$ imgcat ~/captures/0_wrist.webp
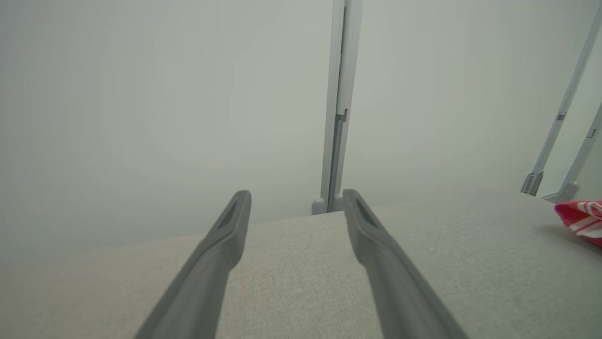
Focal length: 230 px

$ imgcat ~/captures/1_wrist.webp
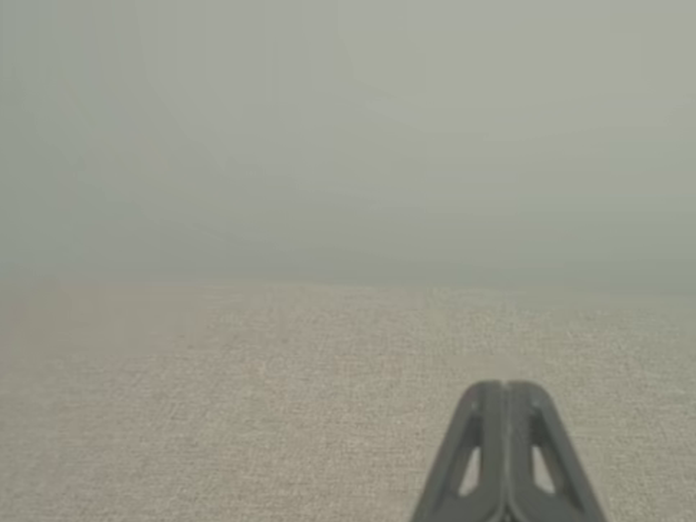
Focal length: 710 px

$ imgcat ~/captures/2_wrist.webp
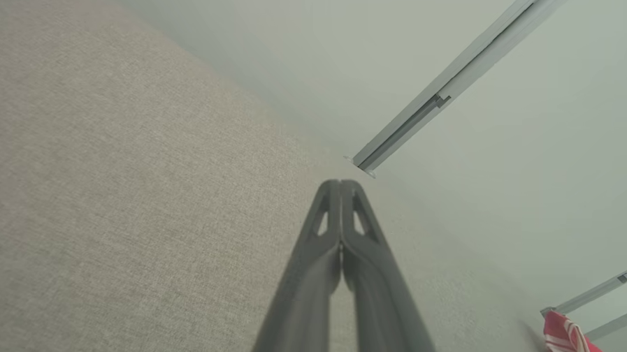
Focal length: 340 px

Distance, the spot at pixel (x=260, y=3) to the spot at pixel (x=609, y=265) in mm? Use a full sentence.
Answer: The Euclidean distance from the spot at pixel (x=260, y=3) to the spot at pixel (x=609, y=265) measures 1378 mm.
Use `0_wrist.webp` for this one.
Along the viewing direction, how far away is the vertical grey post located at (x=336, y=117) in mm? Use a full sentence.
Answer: Seen from the camera, the vertical grey post located at (x=336, y=117) lies at a depth of 649 mm.
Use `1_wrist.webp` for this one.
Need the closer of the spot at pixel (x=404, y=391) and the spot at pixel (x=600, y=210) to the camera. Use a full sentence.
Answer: Of the spot at pixel (x=404, y=391) and the spot at pixel (x=600, y=210), the shallower in depth is the spot at pixel (x=404, y=391).
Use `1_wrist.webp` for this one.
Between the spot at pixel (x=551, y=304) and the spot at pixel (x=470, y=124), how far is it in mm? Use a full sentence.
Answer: The Euclidean distance from the spot at pixel (x=470, y=124) to the spot at pixel (x=551, y=304) measures 310 mm.
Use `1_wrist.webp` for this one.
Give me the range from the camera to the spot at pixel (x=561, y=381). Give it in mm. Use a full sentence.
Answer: Looking through the camera, the spot at pixel (x=561, y=381) is about 356 mm away.
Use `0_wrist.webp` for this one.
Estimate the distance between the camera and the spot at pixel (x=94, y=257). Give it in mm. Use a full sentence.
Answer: The distance from the camera to the spot at pixel (x=94, y=257) is 292 mm.
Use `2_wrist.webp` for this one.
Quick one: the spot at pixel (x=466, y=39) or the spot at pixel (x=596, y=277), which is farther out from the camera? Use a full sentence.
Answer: Between the spot at pixel (x=596, y=277) and the spot at pixel (x=466, y=39), the one lying at greater depth is the spot at pixel (x=596, y=277).
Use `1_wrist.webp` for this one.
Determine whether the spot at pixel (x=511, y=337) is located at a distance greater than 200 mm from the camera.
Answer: Yes.
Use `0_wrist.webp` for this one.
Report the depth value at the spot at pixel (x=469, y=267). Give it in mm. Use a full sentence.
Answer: The distance from the camera to the spot at pixel (x=469, y=267) comes out to 284 mm.
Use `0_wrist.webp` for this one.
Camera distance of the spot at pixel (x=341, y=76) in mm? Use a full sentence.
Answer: The spot at pixel (x=341, y=76) sits 606 mm from the camera.
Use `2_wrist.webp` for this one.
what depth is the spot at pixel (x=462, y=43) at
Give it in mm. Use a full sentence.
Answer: The spot at pixel (x=462, y=43) is at a depth of 677 mm.
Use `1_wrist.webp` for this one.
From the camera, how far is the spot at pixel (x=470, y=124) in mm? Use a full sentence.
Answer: The estimated depth of the spot at pixel (x=470, y=124) from the camera is 705 mm.
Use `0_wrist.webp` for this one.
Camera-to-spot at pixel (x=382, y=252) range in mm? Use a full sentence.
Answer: The spot at pixel (x=382, y=252) has a depth from the camera of 76 mm.
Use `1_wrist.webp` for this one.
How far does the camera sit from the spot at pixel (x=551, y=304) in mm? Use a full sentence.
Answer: From where the picture was taken, the spot at pixel (x=551, y=304) is about 440 mm away.
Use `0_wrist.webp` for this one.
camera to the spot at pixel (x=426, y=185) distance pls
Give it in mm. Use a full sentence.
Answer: The distance from the camera to the spot at pixel (x=426, y=185) is 844 mm.
